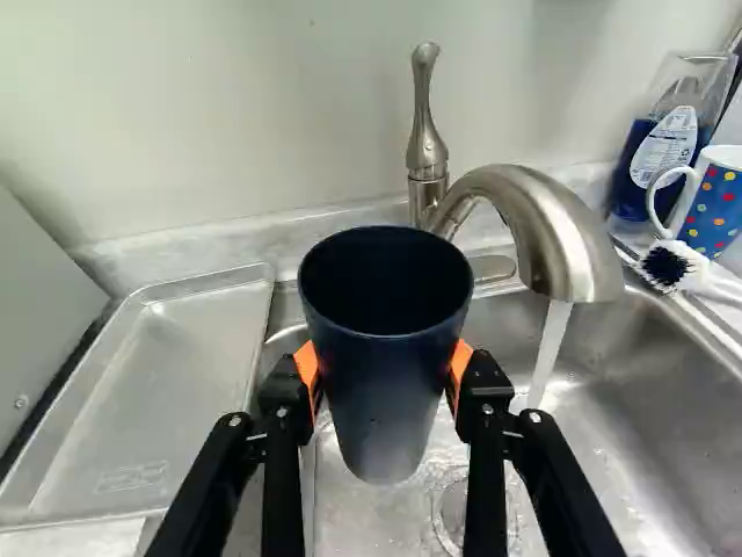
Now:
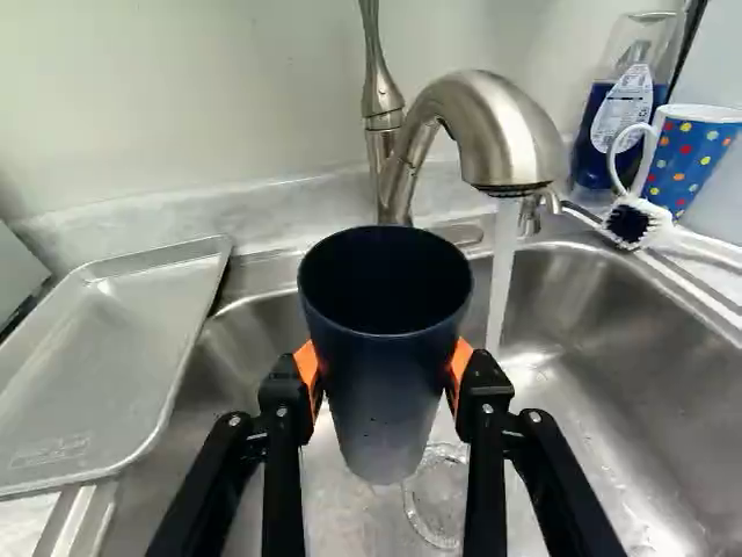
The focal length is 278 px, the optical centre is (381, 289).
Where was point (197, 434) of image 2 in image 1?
hidden
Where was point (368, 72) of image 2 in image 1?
[414, 131]
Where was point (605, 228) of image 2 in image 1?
[641, 266]
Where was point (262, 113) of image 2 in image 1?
[308, 152]
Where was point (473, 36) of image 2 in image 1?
[516, 75]
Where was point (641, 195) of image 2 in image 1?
[679, 236]
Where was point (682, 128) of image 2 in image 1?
[726, 176]
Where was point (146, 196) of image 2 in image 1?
[198, 227]
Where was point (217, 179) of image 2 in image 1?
[263, 211]
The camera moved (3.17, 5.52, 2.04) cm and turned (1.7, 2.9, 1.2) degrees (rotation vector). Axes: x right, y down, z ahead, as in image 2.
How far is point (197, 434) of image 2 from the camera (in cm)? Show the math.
In image 1: hidden, so can't triangulate
Depth by eye: about 28.7 cm
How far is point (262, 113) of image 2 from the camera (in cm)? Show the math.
In image 1: (308, 152)
Lens distortion: small
Without the rotation = (308, 152) rotated by (-1.7, -2.9, -1.2) degrees = (291, 162)
Shift in y = 162 - 113 = 49 px
Pixels from centre = 162 - 289 = -127 px
Depth = (focal length * move down - pixels from centre * move ahead) / shift = (278 * 5.52 - (-127) * 2.04) / 49 = (1534.56 - (-259.08)) / 49 = 1793.64 / 49 = 36.6 cm
